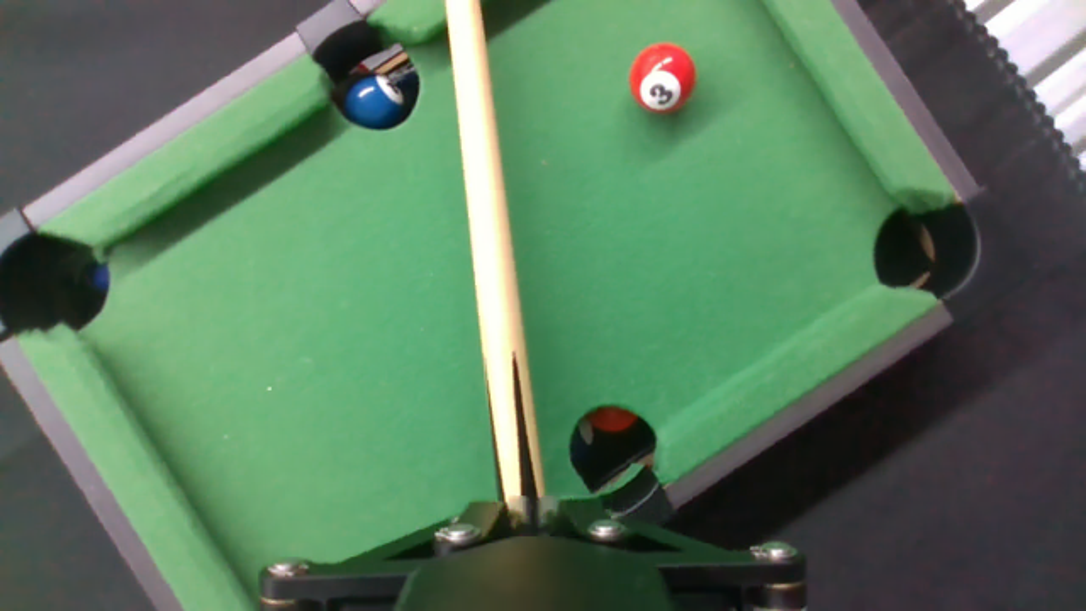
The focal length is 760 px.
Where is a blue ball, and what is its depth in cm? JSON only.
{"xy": [375, 109], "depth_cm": 30.6}
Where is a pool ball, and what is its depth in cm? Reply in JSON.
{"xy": [662, 70], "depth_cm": 28.4}
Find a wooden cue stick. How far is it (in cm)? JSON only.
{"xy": [484, 184], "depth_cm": 28.0}
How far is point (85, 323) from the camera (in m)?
0.311
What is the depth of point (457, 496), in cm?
30.0
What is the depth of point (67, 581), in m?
0.347
